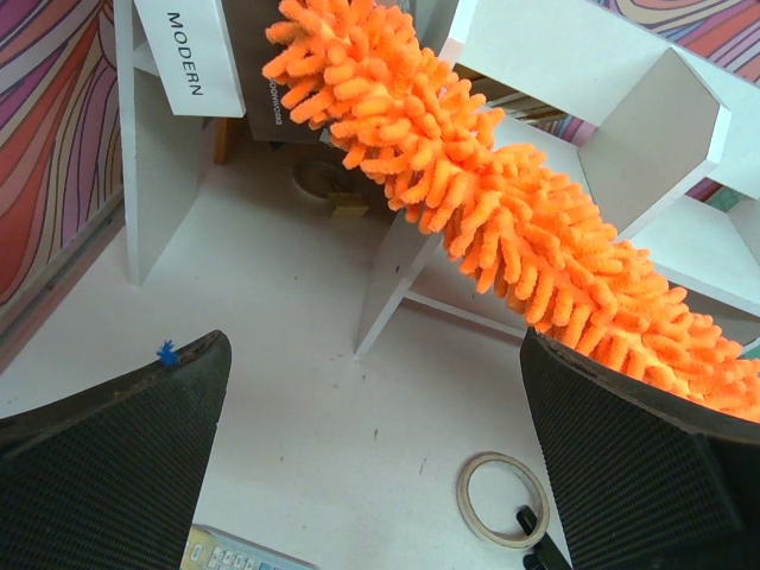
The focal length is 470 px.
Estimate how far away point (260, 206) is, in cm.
60.9
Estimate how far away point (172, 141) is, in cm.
42.1
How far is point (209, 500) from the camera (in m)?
0.377
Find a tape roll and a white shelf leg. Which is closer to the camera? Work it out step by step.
Tape roll: at (524, 474), depth ~ 49.1 cm
White shelf leg: at (405, 252), depth ~ 44.0 cm
Depths: 44.0 < 49.1
Closer to the camera: white shelf leg
